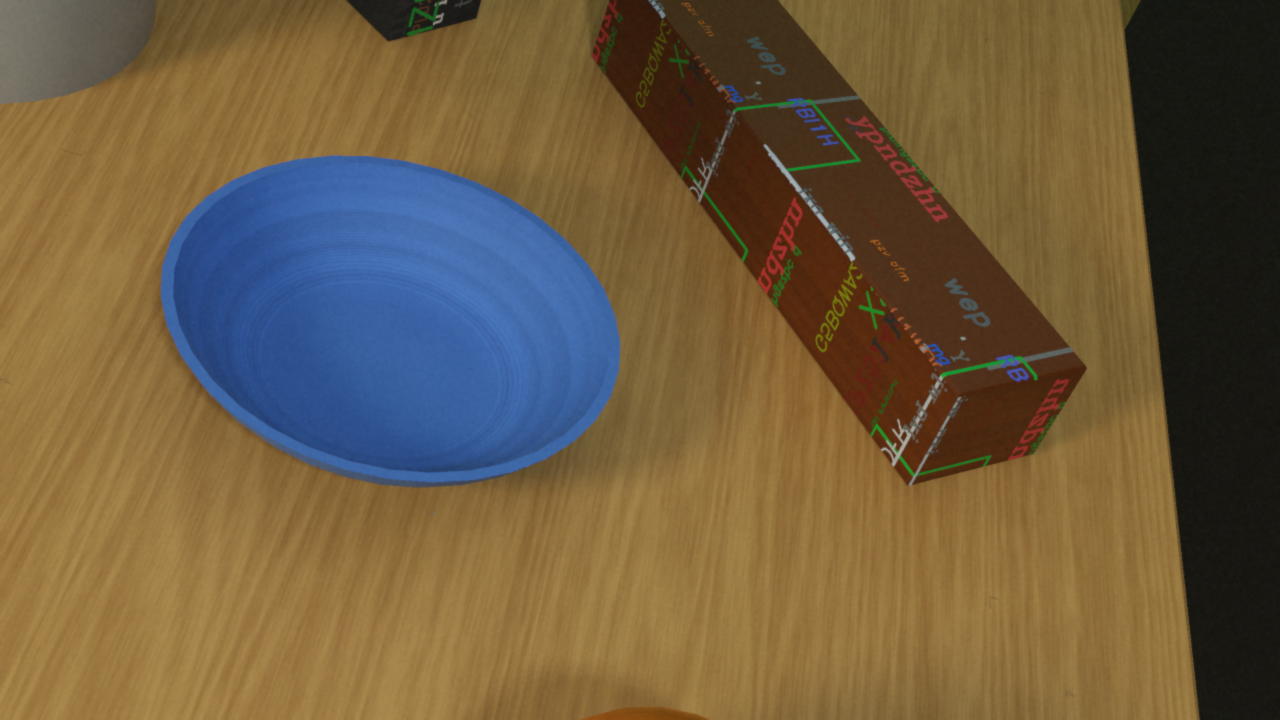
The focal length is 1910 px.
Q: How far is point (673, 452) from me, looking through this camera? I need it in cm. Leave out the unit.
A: 51.8
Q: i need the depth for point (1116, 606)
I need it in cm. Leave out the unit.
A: 52.4
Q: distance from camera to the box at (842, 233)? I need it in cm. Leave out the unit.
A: 54.5
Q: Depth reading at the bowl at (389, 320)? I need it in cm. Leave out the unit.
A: 51.7
